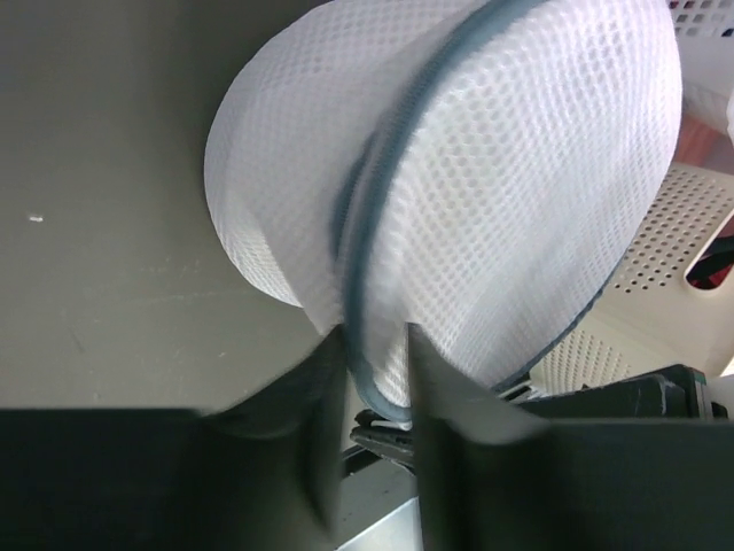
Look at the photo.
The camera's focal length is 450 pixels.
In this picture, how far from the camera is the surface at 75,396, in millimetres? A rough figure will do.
~209 millimeters
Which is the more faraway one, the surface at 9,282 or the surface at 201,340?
the surface at 201,340
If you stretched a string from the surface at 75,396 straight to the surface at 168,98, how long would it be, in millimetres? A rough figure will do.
~144 millimeters
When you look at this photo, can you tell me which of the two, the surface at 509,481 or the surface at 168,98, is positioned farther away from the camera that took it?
the surface at 168,98
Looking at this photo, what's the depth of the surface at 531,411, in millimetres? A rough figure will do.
~173 millimeters
